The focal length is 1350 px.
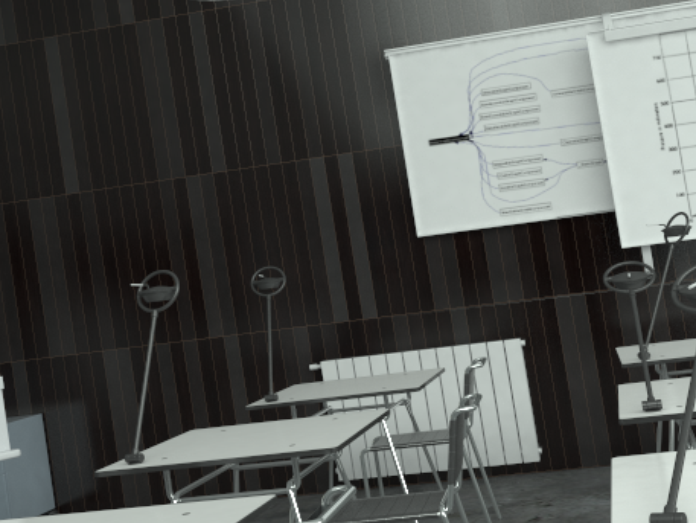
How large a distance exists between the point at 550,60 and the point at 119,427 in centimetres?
302

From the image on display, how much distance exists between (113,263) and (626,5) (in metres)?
3.04

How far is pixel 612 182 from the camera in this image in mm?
6617

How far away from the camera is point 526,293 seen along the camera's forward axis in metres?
6.93

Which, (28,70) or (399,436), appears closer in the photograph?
(399,436)

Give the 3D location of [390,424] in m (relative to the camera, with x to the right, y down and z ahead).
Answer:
(0.22, 0.84, 7.00)

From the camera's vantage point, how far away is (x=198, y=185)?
726 cm

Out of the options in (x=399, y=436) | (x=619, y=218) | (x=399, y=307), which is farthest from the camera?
(x=399, y=307)

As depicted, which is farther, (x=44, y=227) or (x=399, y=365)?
(x=44, y=227)

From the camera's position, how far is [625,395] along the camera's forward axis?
401cm

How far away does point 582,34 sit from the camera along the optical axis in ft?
22.4

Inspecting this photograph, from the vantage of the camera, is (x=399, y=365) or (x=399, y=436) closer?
(x=399, y=436)

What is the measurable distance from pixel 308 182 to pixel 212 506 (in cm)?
436

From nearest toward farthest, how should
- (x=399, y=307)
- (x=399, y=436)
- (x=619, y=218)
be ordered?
(x=399, y=436)
(x=619, y=218)
(x=399, y=307)

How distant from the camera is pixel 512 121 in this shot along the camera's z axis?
690 centimetres

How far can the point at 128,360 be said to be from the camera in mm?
7346

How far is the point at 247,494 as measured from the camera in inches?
151

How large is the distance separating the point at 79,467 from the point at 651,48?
3755 millimetres

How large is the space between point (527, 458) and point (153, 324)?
130 inches

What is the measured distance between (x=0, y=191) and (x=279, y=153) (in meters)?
1.60

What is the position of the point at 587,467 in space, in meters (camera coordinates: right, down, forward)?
(1.21, 1.04, 6.90)

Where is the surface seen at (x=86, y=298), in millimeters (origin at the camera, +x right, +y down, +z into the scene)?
(-1433, 199, 7387)

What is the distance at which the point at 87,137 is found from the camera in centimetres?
738
